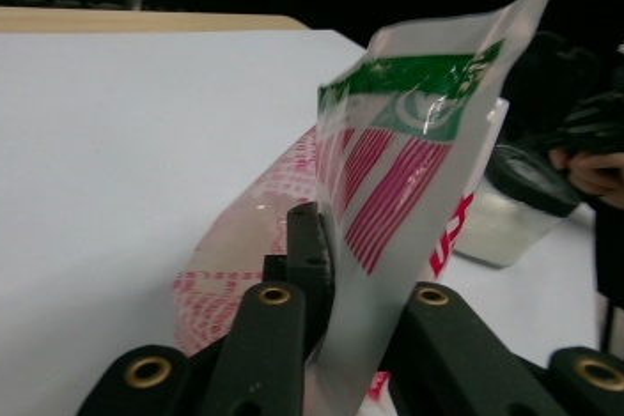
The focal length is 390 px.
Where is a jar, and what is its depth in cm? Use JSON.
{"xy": [525, 197], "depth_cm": 27.9}
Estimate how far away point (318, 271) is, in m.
0.083
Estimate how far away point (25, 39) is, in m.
0.325
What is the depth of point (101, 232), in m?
0.216
